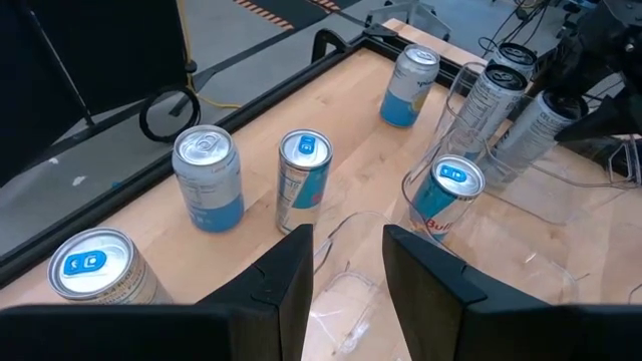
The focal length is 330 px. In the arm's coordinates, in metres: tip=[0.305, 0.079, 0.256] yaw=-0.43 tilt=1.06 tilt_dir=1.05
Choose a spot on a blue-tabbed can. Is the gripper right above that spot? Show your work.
Blue-tabbed can: at (451, 187)
Going straight down, the gripper lands: below the image
Offset right in the image ≈ 0.129 m
Offset up in the image ≈ 0.138 m
Image right, in the arm's axes = (cos(yaw), sin(yaw)) = (cos(-0.43), sin(-0.43)) = (0.909, -0.417)
Image up, in the arm's axes = (-sin(yaw), cos(yaw)) = (0.417, 0.909)
Move = offset right * image right + offset up * image up = 0.129 * (0.909, -0.417) + 0.138 * (0.417, 0.909) = (0.175, 0.072) m
Target = tip + move = (0.305, 0.079) + (0.175, 0.072) = (0.480, 0.151) m
Length of the move = sqrt(0.175^2 + 0.072^2) = 0.189 m
Lined up (within 0.02 m)? 0.189 >= 0.02, so no
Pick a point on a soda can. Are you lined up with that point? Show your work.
Soda can: at (206, 161)
Going straight down, the gripper lands: below the image
Offset right in the image ≈ -0.101 m
Offset up in the image ≈ 0.156 m
Image right, in the arm's axes = (cos(yaw), sin(yaw)) = (cos(-0.43), sin(-0.43)) = (0.909, -0.417)
Image up, in the arm's axes = (-sin(yaw), cos(yaw)) = (0.417, 0.909)
Move = offset right * image right + offset up * image up = -0.101 * (0.909, -0.417) + 0.156 * (0.417, 0.909) = (-0.027, 0.184) m
Target = tip + move = (0.305, 0.079) + (-0.027, 0.184) = (0.278, 0.263) m
Length of the move = sqrt((-0.027)^2 + 0.184^2) = 0.186 m
Lined up (within 0.02 m)? 0.186 >= 0.02, so no
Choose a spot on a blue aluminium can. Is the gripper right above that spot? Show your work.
Blue aluminium can: at (306, 146)
Going straight down, the gripper lands: below the image
Offset right in the image ≈ -0.008 m
Offset up in the image ≈ 0.177 m
Image right, in the arm's axes = (cos(yaw), sin(yaw)) = (cos(-0.43), sin(-0.43)) = (0.909, -0.417)
Image up, in the arm's axes = (-sin(yaw), cos(yaw)) = (0.417, 0.909)
Move = offset right * image right + offset up * image up = -0.008 * (0.909, -0.417) + 0.177 * (0.417, 0.909) = (0.067, 0.164) m
Target = tip + move = (0.305, 0.079) + (0.067, 0.164) = (0.372, 0.243) m
Length of the move = sqrt(0.067^2 + 0.164^2) = 0.177 m
Lined up (within 0.02 m)? 0.177 >= 0.02, so no
